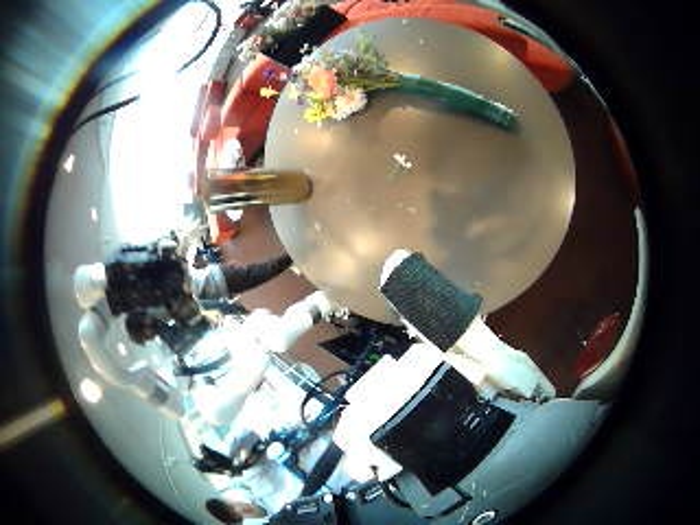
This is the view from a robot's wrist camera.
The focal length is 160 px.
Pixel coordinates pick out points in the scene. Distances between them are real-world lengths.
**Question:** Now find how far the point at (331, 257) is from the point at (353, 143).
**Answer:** Just about 31.3 centimeters.

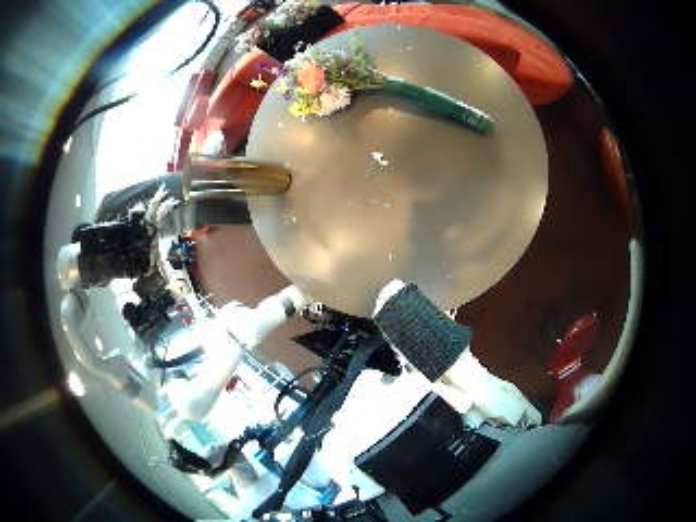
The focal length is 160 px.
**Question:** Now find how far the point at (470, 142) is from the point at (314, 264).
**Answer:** Just about 48.9 centimeters.

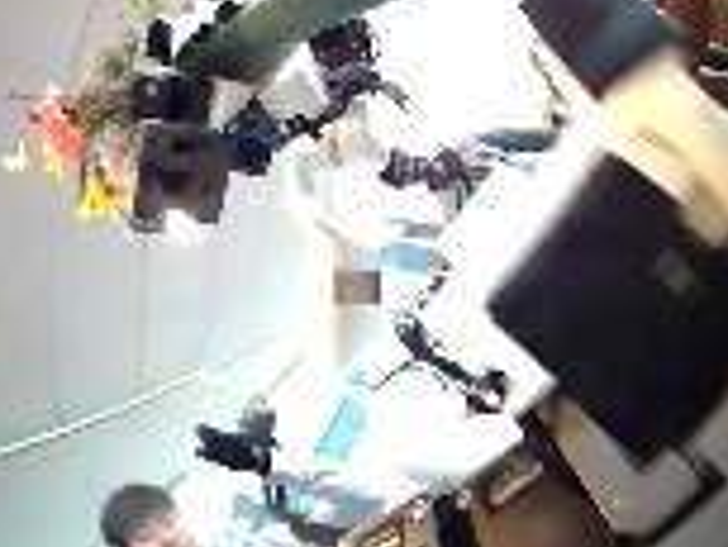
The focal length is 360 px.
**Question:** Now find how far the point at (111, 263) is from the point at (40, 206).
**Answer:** Just about 49.1 centimeters.

